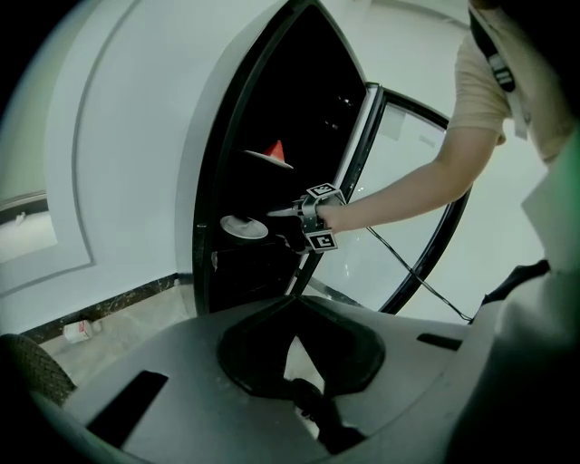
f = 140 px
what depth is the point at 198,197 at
The point at 198,197 sits about 0.171 m away.
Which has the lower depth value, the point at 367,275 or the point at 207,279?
Looks like the point at 207,279.
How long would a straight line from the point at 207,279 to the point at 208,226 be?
Looks like 0.122 m.
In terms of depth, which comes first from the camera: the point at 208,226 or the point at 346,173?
The nearer one is the point at 208,226.
